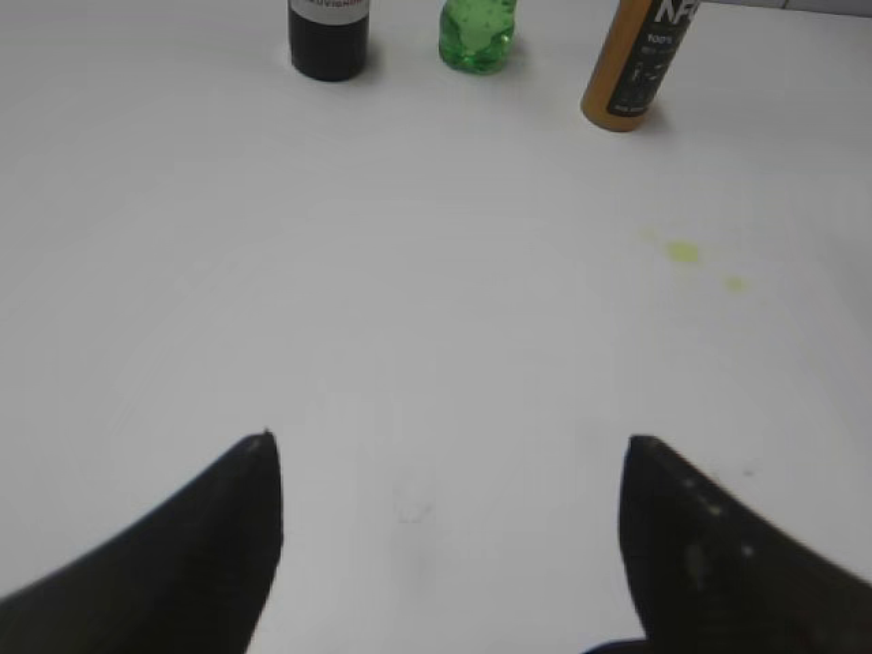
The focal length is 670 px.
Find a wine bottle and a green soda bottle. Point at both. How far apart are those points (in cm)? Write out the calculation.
Wine bottle: at (329, 30), depth: about 46.9 cm
Green soda bottle: at (477, 27), depth: about 49.5 cm
Gap across the image: about 10.6 cm
Depth gap = 49.5 - 46.9 = 2.6 cm
Total distance = sqrt(gap across the image^2 + depth gap^2) = sqrt(10.6^2 + 2.6^2) = 10.9 cm
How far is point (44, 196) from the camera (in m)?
0.412
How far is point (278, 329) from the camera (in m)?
0.371
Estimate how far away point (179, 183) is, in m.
0.430
